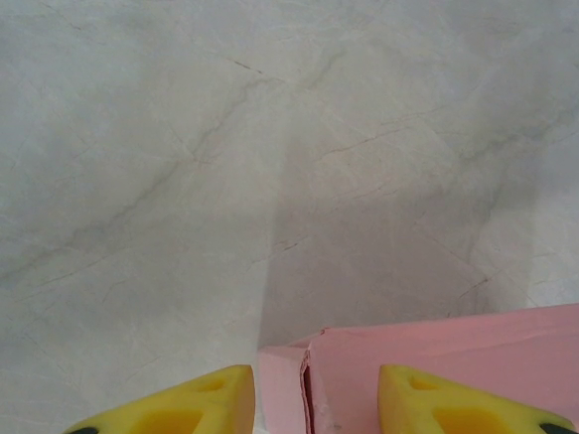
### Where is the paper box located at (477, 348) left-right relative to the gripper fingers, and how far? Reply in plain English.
It comes to 47 mm to the right.

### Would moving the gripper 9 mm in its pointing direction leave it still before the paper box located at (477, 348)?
yes

